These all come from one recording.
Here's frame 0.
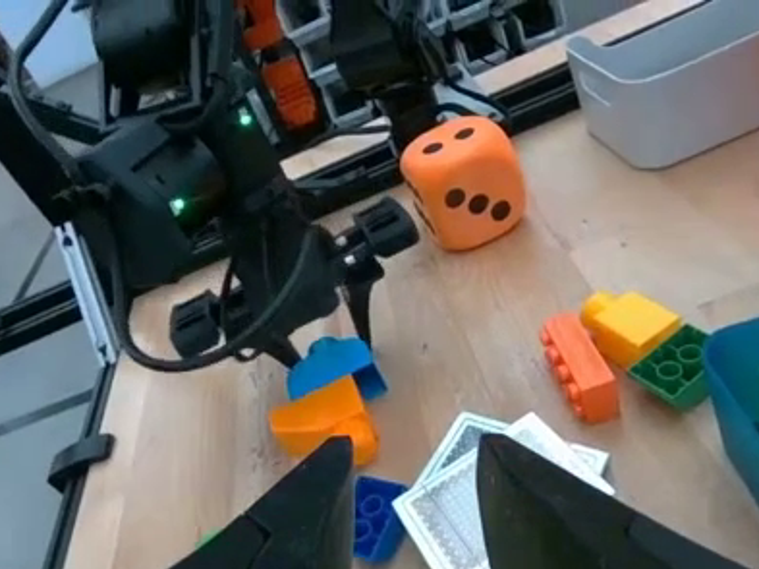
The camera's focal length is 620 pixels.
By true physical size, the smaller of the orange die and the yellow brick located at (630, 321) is the yellow brick.
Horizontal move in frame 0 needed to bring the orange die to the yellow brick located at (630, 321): right.
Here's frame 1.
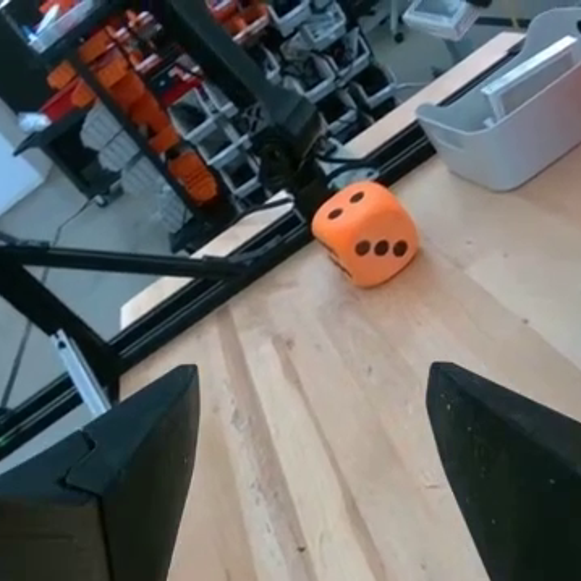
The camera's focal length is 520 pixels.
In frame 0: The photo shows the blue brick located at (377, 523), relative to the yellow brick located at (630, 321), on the left.
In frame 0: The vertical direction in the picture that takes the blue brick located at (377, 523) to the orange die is up.
